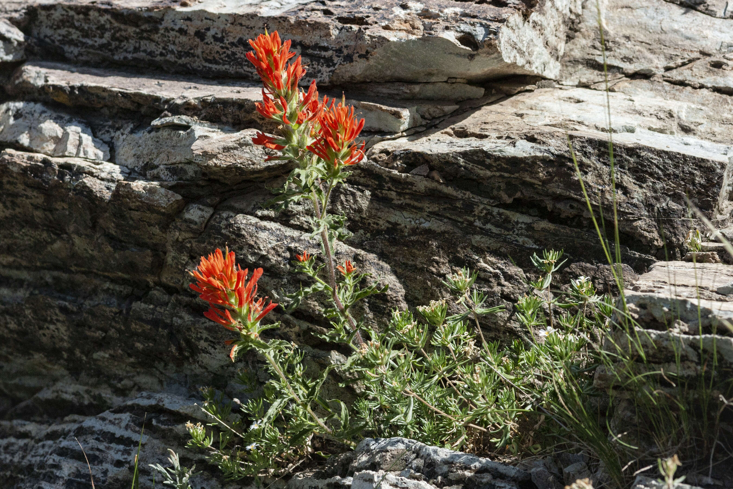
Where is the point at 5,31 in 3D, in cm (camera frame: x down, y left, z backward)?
(-189, 322, -483)

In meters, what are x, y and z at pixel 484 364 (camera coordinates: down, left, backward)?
(0.68, -0.67, -3.09)

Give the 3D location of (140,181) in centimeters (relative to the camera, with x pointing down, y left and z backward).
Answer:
(-47, 170, -409)

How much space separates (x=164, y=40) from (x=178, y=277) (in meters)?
2.07

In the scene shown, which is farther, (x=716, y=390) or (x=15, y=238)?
(x=15, y=238)

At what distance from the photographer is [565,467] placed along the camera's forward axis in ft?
8.73

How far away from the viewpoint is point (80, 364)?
15.4ft

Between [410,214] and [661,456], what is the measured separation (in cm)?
209

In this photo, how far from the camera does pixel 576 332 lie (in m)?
3.28

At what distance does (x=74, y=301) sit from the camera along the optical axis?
4547 mm

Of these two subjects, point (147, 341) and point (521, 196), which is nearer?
point (521, 196)

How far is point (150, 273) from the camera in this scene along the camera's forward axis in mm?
4270

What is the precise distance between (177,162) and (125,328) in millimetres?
1416

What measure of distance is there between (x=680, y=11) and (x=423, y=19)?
227 centimetres

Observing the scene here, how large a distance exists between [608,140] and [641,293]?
1.34m

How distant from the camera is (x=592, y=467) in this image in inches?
102

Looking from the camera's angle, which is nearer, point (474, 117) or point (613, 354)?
point (613, 354)

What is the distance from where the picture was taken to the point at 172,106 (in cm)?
423

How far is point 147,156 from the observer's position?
13.8ft

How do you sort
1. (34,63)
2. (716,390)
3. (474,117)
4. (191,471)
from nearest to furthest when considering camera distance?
(716,390)
(191,471)
(474,117)
(34,63)

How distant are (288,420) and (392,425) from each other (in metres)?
0.83

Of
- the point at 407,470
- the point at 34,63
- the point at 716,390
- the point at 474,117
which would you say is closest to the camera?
the point at 716,390

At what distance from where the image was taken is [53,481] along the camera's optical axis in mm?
3812
